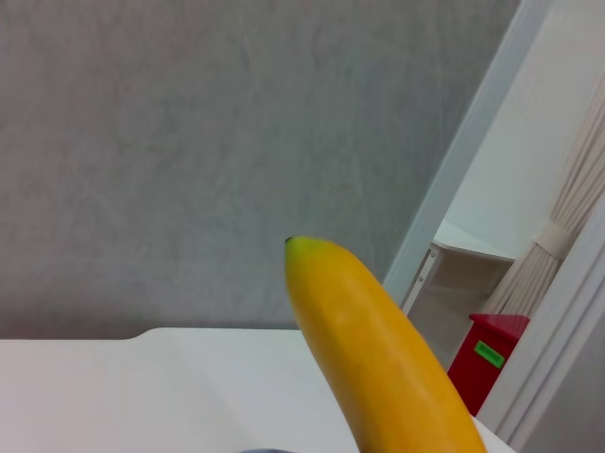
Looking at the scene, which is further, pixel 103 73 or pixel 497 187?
pixel 497 187

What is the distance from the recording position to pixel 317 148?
66.5 cm

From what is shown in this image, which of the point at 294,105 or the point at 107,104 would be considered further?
the point at 294,105

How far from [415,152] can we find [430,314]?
4.004 feet

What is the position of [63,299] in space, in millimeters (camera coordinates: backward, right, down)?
(-586, -235, 72)

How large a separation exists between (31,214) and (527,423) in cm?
129.1

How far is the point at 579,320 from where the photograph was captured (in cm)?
136.0

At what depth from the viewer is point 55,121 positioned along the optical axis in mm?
500

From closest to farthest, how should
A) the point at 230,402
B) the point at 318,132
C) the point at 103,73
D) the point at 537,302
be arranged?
the point at 103,73 < the point at 230,402 < the point at 318,132 < the point at 537,302

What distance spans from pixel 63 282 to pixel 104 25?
0.830 ft

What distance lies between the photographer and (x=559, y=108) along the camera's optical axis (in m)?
1.853

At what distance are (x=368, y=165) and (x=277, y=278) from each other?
0.184 meters

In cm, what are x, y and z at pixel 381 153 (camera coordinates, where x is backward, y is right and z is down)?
(-72.5, 10.7, -9.6)

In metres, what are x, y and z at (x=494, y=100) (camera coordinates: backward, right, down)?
(-0.791, 0.271, -0.176)

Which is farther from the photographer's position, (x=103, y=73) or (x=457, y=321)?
(x=457, y=321)

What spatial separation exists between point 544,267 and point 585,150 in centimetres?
37.9

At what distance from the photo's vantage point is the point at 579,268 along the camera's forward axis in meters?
1.384

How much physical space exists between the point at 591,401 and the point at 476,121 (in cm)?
107.3

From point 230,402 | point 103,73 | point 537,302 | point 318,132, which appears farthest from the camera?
point 537,302

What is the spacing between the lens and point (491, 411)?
4.897 feet

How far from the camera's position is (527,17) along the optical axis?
75.1cm

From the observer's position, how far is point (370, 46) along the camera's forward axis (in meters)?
0.637

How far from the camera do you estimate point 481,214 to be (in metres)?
2.030
